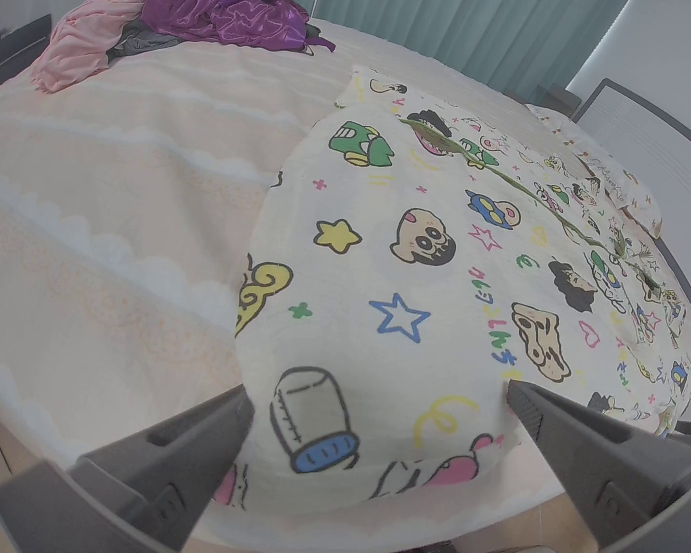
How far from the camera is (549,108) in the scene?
103.2cm

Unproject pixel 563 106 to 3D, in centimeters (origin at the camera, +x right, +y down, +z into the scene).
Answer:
(125.3, -101.8, 92.2)

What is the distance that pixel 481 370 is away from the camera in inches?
3.58

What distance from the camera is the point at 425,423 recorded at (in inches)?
3.02

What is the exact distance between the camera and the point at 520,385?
77 mm

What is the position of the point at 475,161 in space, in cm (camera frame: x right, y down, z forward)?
(12.1, -11.0, 20.2)

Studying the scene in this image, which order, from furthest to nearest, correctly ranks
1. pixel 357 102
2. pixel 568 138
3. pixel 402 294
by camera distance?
pixel 568 138, pixel 357 102, pixel 402 294

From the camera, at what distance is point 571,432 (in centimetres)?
4.5

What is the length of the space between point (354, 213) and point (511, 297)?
9.9 centimetres

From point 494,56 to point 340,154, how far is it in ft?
5.598

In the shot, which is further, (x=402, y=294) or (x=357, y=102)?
(x=357, y=102)

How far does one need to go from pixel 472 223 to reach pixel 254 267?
0.136 metres

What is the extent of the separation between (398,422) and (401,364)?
20 millimetres

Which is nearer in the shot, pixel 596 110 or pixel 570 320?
pixel 570 320

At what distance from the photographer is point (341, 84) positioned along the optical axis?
26.4cm

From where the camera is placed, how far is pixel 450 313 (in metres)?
0.105

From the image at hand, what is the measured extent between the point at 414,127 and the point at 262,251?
7.23 inches

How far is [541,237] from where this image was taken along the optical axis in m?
0.167

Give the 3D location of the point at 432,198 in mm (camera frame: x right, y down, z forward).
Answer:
(56, -51, 153)

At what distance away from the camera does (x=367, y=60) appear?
0.412m

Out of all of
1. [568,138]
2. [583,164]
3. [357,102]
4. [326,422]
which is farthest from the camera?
[568,138]

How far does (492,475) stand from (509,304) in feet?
0.279

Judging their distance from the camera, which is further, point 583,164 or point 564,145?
point 564,145
